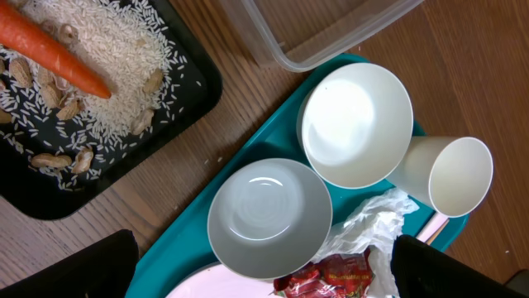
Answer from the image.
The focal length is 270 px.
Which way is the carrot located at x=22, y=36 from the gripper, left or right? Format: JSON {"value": "left"}
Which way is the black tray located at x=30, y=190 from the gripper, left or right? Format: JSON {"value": "left"}
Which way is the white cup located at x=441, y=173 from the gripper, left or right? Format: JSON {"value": "right"}
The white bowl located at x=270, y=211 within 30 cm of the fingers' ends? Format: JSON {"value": true}
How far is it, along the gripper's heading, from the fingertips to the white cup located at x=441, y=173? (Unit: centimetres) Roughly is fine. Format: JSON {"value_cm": 18}
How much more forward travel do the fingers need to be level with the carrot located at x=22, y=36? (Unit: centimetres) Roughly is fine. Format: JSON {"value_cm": 13}
